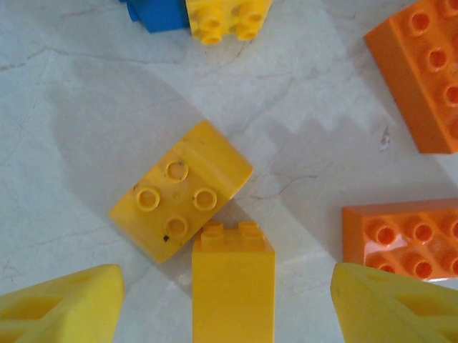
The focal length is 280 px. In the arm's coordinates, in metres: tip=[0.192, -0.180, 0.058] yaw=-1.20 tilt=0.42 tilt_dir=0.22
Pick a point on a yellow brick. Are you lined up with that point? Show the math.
Yellow brick: at (232, 286)
Going straight down, the gripper lands at: (225, 270)
Error right in the picture ≈ 0.003 m
Error up in the picture ≈ -0.006 m
Picture right, in the arm's axes = (cos(yaw), sin(yaw)) = (cos(-1.20), sin(-1.20)) = (0.362, -0.932)
Picture up, in the arm's axes = (-sin(yaw), cos(yaw)) = (0.932, 0.362)
Move = error right × picture right + error up × picture up = 0.003 × (0.362, -0.932) + (-0.006) × (0.932, 0.362) = (-0.005, -0.005) m
New position = tip + move = (0.192, -0.180) + (-0.005, -0.005) = (0.187, -0.185) m
Distance to move = √((-0.005)² + (-0.005)²) = 0.007 m
Lined up (within 0.02 m)? 0.007 < 0.02, so yes
